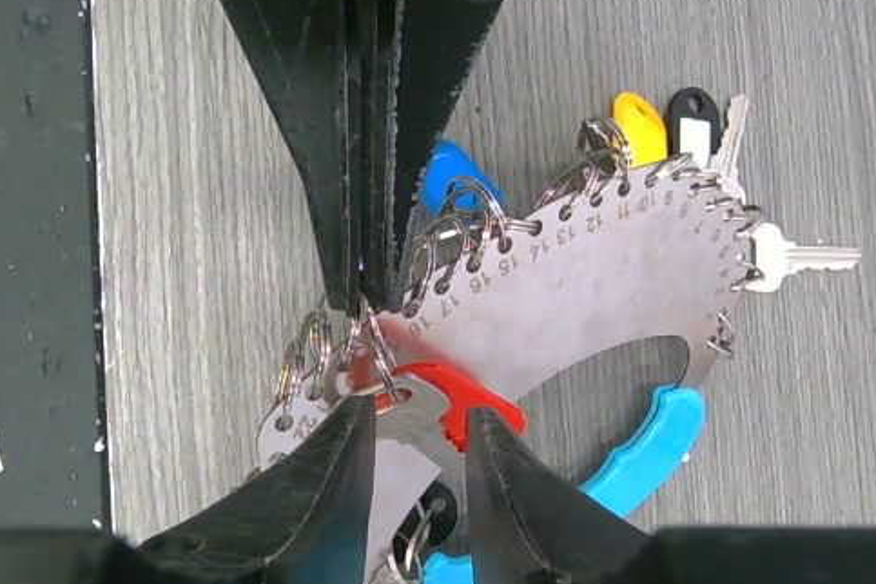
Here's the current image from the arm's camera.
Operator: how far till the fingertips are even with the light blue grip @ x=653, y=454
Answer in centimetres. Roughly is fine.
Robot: 4 centimetres
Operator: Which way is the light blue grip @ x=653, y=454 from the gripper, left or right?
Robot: right
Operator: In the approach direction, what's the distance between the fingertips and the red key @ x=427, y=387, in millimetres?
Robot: 12 millimetres
